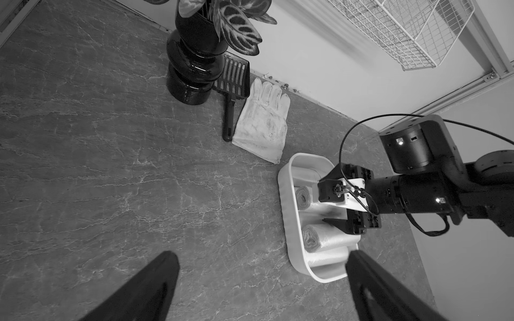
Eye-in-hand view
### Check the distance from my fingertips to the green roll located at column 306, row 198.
About 10.9 inches straight-line.

